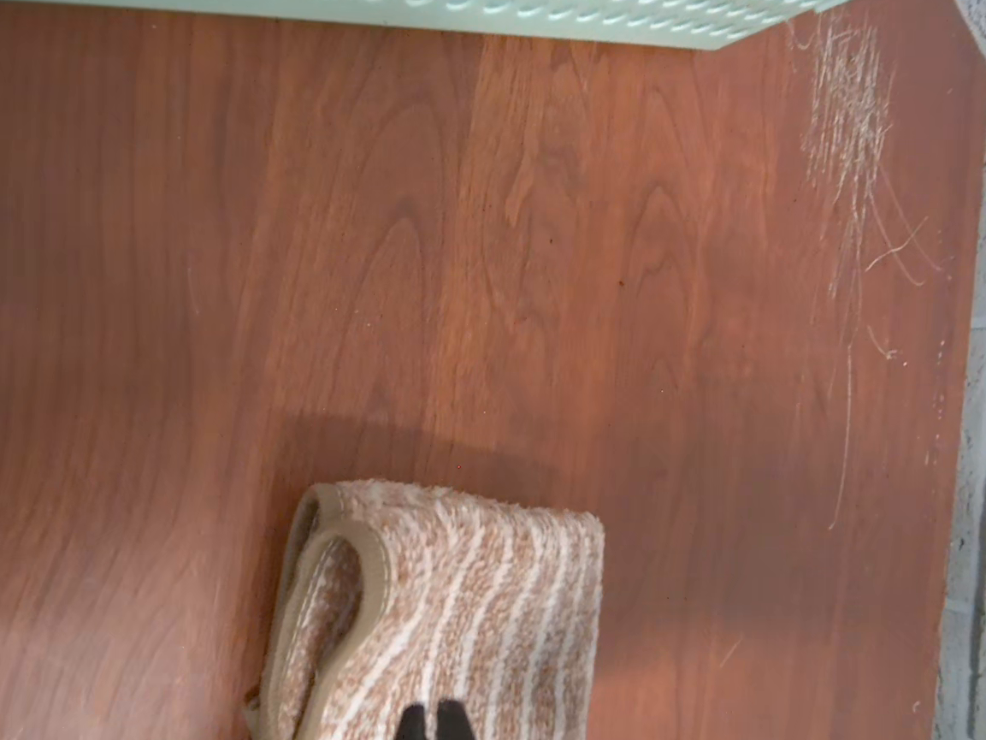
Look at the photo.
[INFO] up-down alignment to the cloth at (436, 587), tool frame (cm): down: 3
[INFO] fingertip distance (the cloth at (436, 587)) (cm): 7
